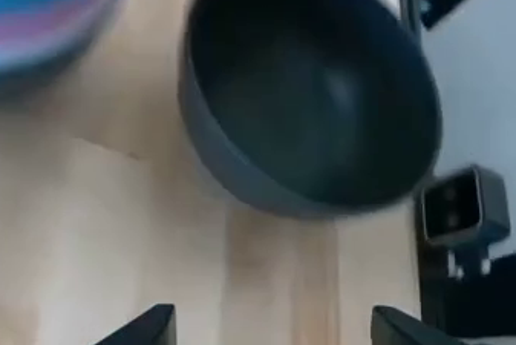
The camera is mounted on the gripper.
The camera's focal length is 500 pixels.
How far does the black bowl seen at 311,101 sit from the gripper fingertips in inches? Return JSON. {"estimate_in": 8.6}
